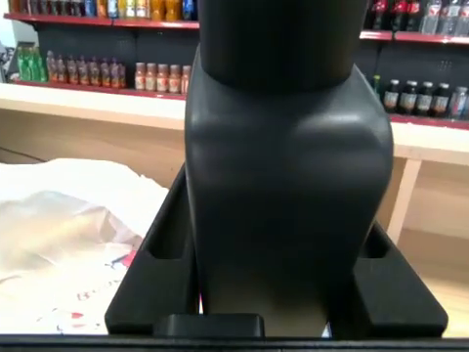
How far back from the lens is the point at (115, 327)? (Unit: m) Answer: Depth: 0.066 meters.
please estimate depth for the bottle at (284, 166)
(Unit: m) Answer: 0.060 meters.
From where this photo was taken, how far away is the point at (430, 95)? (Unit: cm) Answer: The point at (430, 95) sits about 174.1 centimeters away.
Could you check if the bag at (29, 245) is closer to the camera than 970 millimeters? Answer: yes
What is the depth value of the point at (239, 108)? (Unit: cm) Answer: 6.1 centimeters.
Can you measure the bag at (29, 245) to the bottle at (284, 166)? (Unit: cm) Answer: ~48.0 centimeters
